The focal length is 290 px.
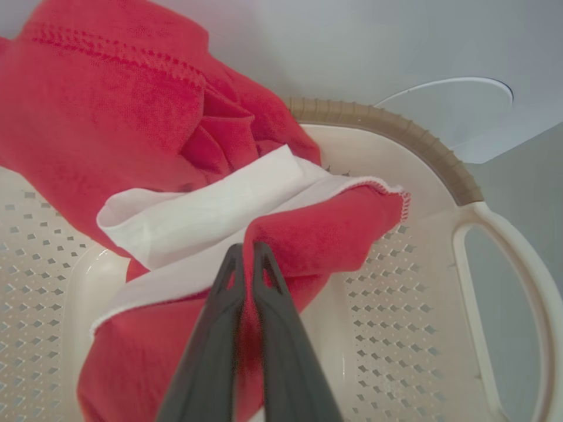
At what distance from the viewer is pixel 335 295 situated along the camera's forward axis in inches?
7.84

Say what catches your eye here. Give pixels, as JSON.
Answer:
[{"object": "clothes", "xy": [108, 117]}]

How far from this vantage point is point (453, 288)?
0.126 meters

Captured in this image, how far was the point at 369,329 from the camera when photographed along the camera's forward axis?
0.171 metres

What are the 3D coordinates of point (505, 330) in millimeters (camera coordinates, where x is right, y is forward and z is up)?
(213, 292, -114)

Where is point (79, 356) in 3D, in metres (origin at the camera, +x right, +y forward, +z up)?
(-0.159, 0.208, -0.116)

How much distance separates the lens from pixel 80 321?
8.56 inches

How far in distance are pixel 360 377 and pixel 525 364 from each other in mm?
232

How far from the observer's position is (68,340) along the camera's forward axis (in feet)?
0.691

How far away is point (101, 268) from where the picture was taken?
229mm

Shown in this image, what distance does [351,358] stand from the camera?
183 mm

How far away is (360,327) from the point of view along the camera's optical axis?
177 millimetres
